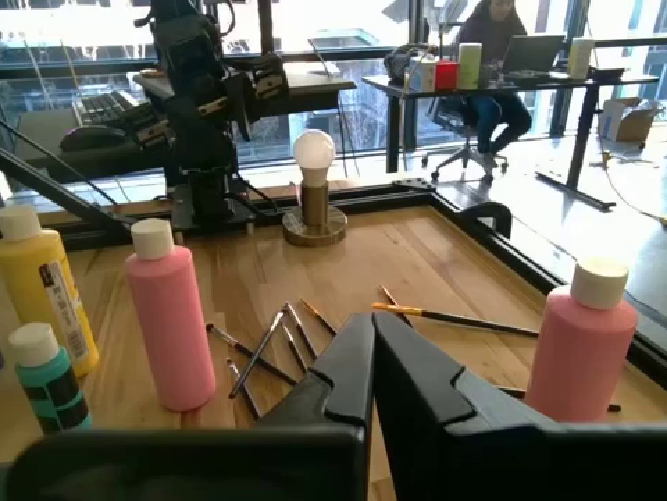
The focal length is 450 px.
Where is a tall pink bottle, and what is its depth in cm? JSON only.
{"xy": [161, 276], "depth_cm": 32.0}
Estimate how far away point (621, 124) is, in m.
3.771
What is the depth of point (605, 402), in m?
0.277
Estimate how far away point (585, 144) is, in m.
2.924
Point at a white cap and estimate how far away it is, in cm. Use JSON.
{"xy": [599, 273], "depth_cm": 24.9}
